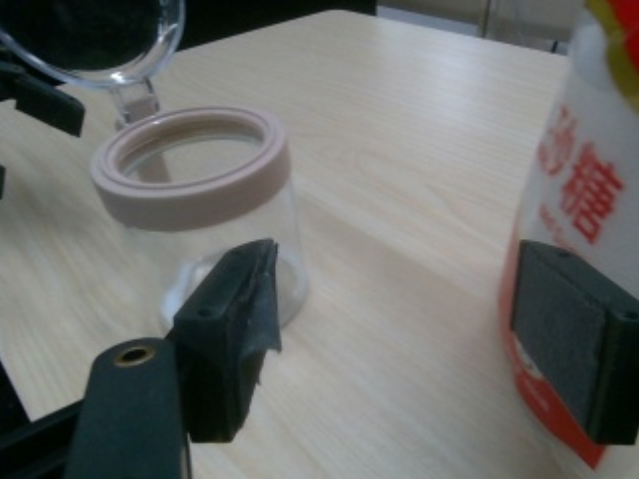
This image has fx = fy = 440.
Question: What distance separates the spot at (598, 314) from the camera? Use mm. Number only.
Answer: 67

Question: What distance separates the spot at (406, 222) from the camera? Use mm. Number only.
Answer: 273

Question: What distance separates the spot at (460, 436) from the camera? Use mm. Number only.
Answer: 170

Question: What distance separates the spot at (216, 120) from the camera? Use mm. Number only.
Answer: 207

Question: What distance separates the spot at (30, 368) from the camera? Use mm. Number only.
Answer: 231

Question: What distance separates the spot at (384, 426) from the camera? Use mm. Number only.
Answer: 179

